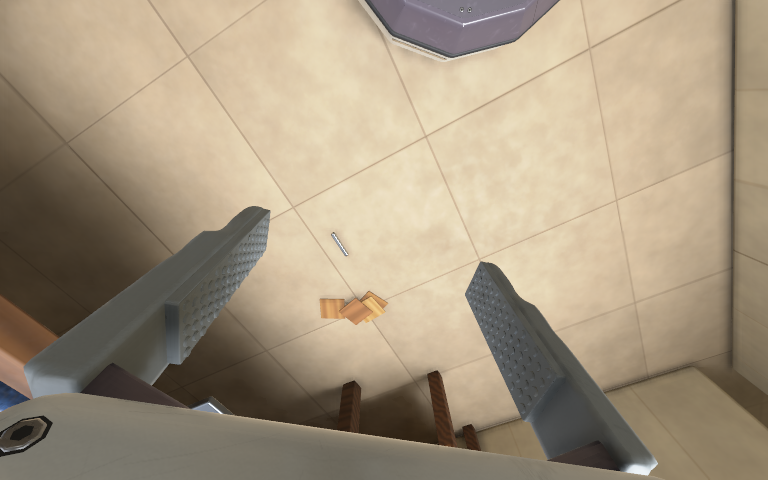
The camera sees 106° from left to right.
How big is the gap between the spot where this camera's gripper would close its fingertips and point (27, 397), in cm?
55.6

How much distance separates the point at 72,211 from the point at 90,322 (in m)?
1.387

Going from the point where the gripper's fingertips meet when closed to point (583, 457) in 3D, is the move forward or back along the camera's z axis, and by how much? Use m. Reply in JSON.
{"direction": "back", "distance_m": 0.079}

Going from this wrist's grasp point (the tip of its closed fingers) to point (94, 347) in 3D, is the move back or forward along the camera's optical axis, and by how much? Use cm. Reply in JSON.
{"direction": "back", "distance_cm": 9.0}

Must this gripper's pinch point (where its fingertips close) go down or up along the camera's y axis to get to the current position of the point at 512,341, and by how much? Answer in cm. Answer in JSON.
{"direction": "down", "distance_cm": 3.0}

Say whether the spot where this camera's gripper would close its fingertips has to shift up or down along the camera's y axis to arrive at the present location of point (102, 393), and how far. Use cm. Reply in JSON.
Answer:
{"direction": "down", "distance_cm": 2.0}

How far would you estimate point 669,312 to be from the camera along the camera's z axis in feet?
4.028

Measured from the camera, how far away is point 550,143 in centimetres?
92.2

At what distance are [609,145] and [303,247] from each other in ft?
3.529

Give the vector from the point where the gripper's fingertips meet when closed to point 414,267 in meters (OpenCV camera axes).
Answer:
(0.121, 0.097, 0.971)

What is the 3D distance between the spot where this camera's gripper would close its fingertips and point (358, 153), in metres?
0.836

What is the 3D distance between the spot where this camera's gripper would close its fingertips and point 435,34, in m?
0.656

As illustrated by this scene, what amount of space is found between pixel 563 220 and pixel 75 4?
156.4cm

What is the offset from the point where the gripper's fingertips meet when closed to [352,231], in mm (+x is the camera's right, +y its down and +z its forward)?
(-109, -38, 902)

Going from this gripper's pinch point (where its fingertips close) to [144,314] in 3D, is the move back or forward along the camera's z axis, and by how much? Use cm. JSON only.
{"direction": "back", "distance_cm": 8.1}

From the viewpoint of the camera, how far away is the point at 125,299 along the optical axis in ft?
0.222

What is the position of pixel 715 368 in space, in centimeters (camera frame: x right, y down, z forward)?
(157.1, 60.9, 138.0)

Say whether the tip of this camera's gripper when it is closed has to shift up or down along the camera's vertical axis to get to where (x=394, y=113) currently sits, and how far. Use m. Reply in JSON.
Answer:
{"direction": "up", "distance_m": 0.389}

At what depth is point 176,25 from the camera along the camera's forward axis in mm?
778

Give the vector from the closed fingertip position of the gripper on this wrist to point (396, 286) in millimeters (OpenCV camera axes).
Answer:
(54, 176, 1008)
